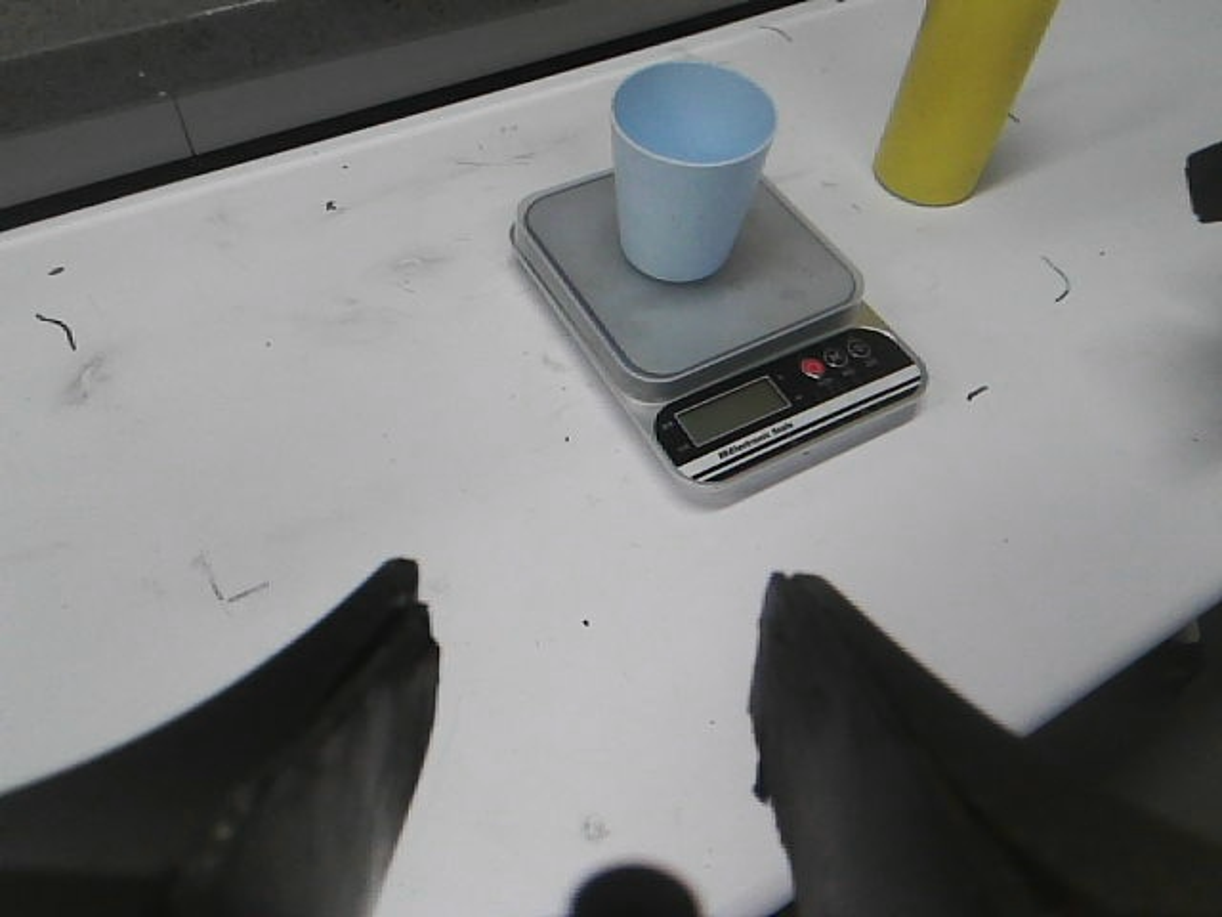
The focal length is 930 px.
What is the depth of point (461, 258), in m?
0.527
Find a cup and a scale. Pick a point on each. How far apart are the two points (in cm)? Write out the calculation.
Cup: pixel (694, 125), depth ≈ 45.5 cm
Scale: pixel (753, 371), depth ≈ 45.6 cm
Gap across the image ≈ 12.3 cm
Depth gap = 45.6 - 45.5 = 0.1 cm
Distance = √(gap across the image² + depth gap²) = √(12.3² + 0.1²) = 12.3 cm
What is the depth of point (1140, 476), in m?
0.458
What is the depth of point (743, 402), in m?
0.445
